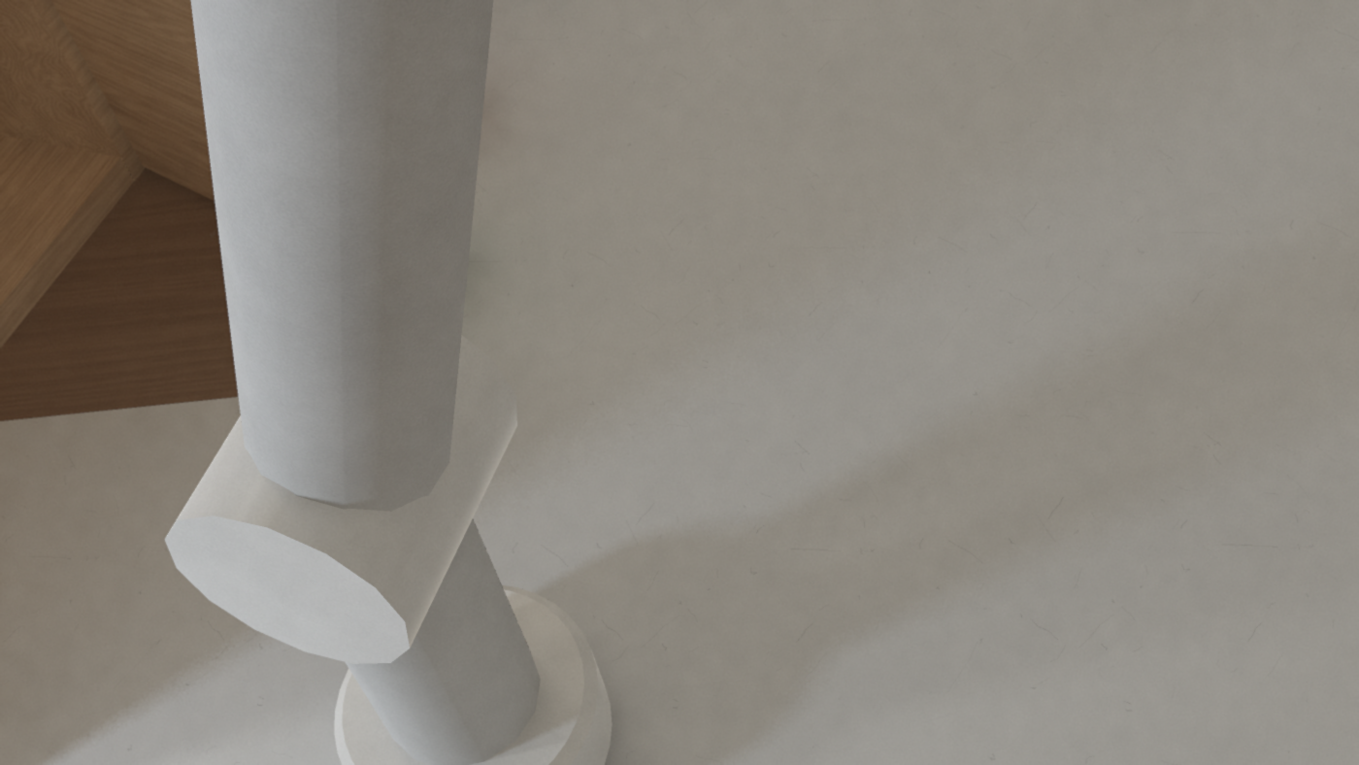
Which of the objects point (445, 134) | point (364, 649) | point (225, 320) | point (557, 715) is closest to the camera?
point (445, 134)

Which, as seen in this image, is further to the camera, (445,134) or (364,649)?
(364,649)

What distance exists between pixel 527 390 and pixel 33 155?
0.306 metres

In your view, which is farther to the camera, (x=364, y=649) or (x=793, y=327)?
(x=793, y=327)

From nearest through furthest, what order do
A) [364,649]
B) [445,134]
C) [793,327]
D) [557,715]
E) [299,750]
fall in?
[445,134], [364,649], [557,715], [299,750], [793,327]

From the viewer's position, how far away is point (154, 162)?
30.31 inches

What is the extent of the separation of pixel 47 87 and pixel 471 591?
0.423 metres

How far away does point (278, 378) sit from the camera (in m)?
0.350

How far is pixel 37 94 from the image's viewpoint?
0.753m

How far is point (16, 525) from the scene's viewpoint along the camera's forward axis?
2.143 ft

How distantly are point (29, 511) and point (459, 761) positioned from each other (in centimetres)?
25.6

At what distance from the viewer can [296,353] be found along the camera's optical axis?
33.8cm

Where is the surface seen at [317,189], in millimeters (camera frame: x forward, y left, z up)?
(291, 67, 36)

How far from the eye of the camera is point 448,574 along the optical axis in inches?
17.58

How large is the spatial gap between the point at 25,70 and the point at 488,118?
0.714ft

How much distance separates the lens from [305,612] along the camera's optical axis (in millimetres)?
420

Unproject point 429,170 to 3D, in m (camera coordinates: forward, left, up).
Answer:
(0.297, 0.047, 0.040)

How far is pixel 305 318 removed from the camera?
0.327m

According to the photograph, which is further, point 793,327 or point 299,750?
point 793,327

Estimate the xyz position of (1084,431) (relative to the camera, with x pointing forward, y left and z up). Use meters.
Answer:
(0.607, -0.157, -0.019)

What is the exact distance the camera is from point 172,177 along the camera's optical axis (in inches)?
30.30

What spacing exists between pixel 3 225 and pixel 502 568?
0.327 meters

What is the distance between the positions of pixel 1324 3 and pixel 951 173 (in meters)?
0.204
